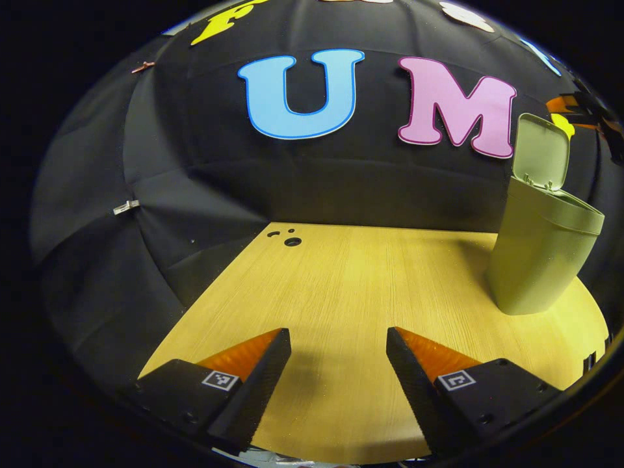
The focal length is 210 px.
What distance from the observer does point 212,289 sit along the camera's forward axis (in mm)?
448

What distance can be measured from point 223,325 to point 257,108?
605 mm

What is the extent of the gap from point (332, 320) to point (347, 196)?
405mm

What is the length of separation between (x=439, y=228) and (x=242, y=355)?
2.219ft

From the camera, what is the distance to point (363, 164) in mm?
524

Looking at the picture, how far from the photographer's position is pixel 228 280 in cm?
48.0

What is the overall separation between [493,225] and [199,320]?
0.874 meters

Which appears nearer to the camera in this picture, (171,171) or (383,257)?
(383,257)

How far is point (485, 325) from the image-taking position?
0.261 m

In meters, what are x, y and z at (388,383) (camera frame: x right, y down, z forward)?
(0.104, 0.249, 0.213)

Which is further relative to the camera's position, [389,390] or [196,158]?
[196,158]

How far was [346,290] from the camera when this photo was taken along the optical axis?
16.70 inches

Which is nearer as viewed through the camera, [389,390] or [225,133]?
[389,390]

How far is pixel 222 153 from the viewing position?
579mm

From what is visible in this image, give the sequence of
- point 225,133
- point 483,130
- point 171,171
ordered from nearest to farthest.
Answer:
point 483,130 → point 225,133 → point 171,171

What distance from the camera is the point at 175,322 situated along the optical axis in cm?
62.9

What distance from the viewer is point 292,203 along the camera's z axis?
667 mm

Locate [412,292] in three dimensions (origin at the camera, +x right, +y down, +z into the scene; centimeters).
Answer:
(21.2, 14.3, 39.0)

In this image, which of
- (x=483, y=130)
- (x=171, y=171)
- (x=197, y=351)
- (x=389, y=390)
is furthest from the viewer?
(x=171, y=171)

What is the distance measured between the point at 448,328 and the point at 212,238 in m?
0.808

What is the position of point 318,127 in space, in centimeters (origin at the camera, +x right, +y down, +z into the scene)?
(1.0, -31.5, 47.9)

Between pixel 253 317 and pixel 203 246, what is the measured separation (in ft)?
1.641

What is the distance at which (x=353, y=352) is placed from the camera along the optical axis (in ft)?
0.919
